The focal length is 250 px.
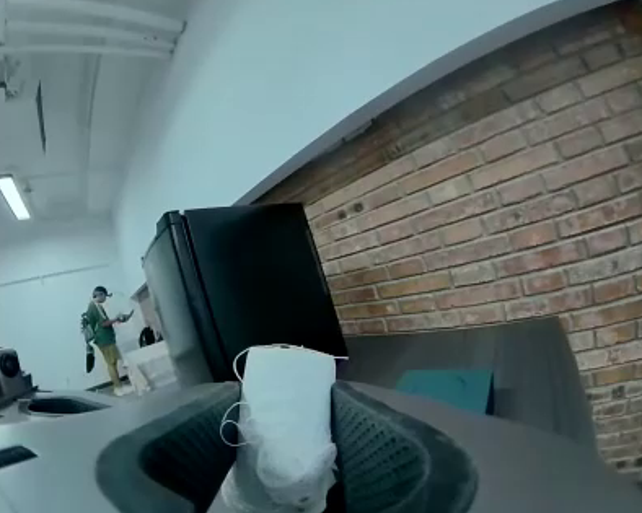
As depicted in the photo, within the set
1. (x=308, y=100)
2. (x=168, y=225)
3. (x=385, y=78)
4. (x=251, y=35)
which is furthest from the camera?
(x=251, y=35)

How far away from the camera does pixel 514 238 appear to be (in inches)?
21.91

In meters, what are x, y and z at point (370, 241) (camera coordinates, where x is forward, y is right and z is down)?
(0.814, 0.165, -0.049)

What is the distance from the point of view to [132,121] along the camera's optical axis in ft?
6.536

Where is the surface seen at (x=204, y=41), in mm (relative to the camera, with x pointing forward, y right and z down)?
(1017, -607, -1215)

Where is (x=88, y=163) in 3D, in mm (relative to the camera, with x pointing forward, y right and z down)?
(2245, -2951, -1242)

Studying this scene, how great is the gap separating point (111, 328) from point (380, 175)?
11.733ft

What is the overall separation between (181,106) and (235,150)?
72.7cm

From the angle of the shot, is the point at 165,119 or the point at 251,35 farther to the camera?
the point at 165,119

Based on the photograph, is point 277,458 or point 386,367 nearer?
point 277,458

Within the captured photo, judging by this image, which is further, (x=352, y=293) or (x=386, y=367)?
(x=352, y=293)

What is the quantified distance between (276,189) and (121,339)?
12.437 ft

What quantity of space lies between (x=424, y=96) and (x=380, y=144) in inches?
7.50

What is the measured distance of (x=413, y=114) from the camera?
655mm

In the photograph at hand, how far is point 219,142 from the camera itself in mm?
1044

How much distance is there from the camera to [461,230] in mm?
635

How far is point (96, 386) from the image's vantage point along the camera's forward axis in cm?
253.3

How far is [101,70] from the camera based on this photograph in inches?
51.38

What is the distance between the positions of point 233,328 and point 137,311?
400.3 centimetres

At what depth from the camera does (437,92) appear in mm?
598

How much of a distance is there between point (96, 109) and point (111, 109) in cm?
15.3

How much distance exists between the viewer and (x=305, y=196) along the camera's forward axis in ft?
3.113

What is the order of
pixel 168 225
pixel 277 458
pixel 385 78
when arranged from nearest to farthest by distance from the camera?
1. pixel 277 458
2. pixel 168 225
3. pixel 385 78
